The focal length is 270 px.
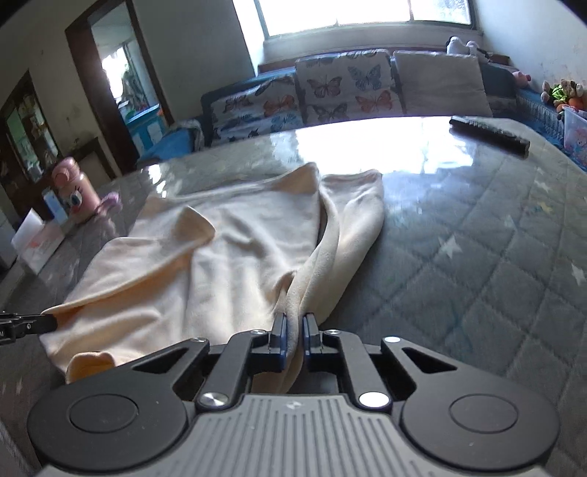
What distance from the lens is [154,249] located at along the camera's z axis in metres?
0.28

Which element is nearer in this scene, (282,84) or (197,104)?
(282,84)

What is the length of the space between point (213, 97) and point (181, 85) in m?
0.37

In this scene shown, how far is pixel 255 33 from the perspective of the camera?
169.9 cm

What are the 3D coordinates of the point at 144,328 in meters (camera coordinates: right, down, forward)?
(-0.126, 0.062, 0.201)

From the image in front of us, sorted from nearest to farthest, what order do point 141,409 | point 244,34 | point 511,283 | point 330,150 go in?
point 141,409 < point 511,283 < point 330,150 < point 244,34

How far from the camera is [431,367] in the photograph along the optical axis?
72 millimetres

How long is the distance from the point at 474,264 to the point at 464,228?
48 mm

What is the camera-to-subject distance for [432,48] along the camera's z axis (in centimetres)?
157.8

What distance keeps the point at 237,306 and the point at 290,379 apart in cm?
7.4

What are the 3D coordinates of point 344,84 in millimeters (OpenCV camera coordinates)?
(312, -1037, 1414)

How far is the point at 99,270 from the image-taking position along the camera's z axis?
10.73 inches

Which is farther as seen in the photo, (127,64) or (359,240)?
(127,64)

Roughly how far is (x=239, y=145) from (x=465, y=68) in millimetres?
1662

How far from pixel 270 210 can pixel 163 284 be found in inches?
5.29

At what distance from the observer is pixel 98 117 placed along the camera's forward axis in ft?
6.17

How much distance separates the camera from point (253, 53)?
1.63m

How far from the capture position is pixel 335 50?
179.6 centimetres

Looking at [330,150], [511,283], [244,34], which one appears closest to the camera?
[511,283]

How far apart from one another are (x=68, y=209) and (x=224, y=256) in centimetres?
51.7

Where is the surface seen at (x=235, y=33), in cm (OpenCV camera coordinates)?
(-41.4, -157.9, 144.3)

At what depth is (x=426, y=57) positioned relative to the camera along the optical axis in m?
1.21

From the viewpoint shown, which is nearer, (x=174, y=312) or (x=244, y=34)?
(x=174, y=312)
